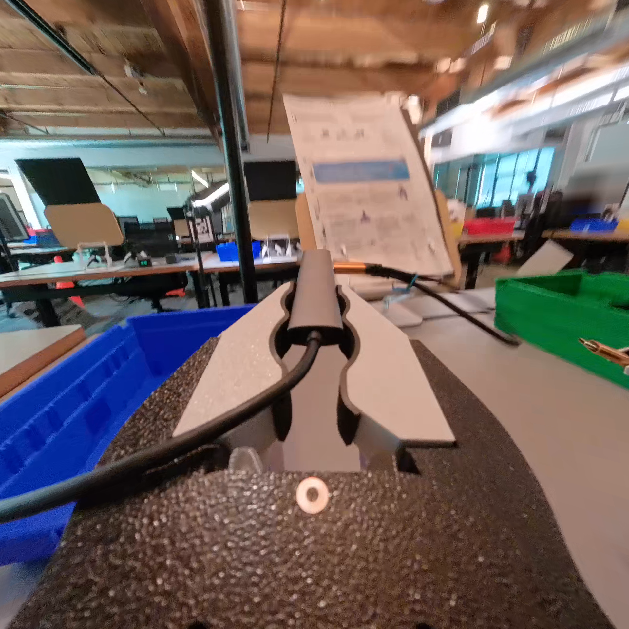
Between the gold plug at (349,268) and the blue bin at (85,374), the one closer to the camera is the gold plug.
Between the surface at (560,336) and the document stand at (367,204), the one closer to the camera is the surface at (560,336).
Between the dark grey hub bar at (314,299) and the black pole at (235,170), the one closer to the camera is the dark grey hub bar.
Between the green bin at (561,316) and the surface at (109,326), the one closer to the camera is the green bin at (561,316).
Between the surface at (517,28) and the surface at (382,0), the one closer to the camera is the surface at (382,0).
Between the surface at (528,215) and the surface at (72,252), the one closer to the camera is the surface at (72,252).
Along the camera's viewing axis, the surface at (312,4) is 3273 millimetres out.
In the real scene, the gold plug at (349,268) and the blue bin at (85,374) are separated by 326 millimetres, point to point.
